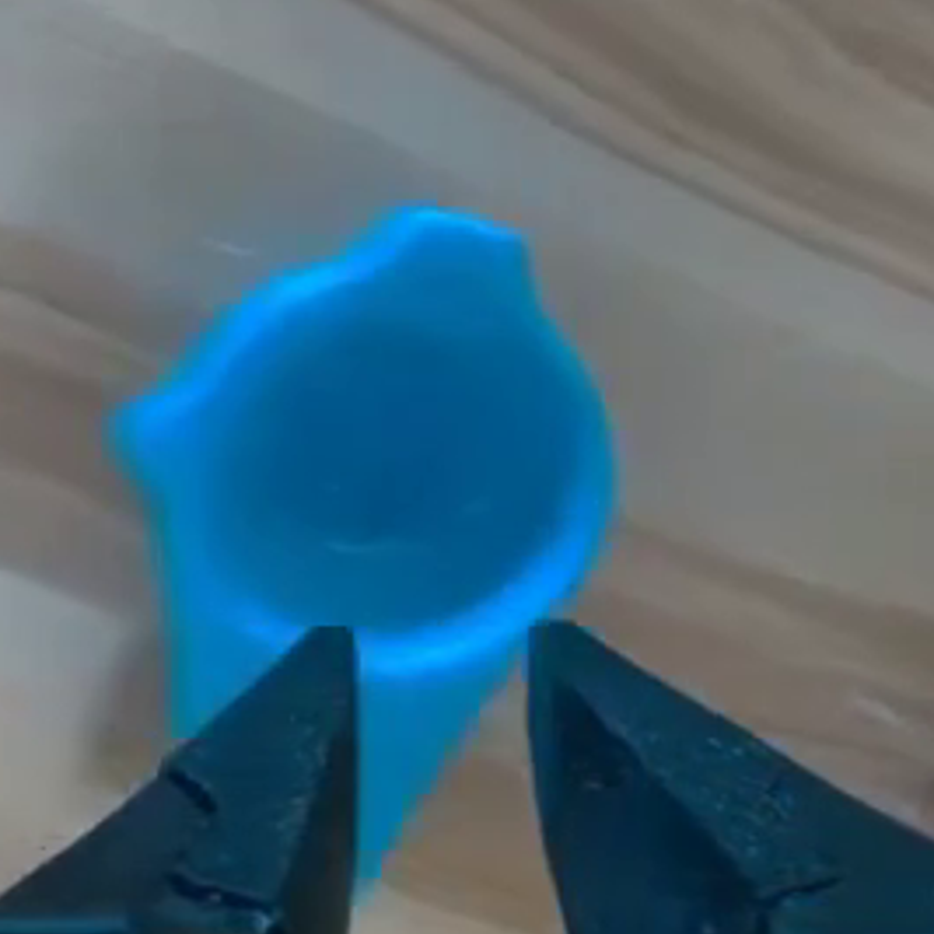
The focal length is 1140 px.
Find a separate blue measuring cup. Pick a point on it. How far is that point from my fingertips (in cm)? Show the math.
Where the fingertips would meet: at (457, 668), depth ≈ 10.9 cm
Separate blue measuring cup: at (369, 449), depth ≈ 16.4 cm
Ahead = object depth - fingertip depth = 16.4 - 10.9 = 5.5 cm
Right of the fingertips ≈ -0.7 cm
Down from the fingertips ≈ -2.2 cm
Straight-line distance = sqrt(ahead^2 + right^2 + down^2) = sqrt(5.5^2 + (-0.7)^2 + (-2.2)^2) = 6.0 cm
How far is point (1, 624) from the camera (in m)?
0.193
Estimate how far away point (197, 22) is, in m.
0.168
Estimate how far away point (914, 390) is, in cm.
18.9
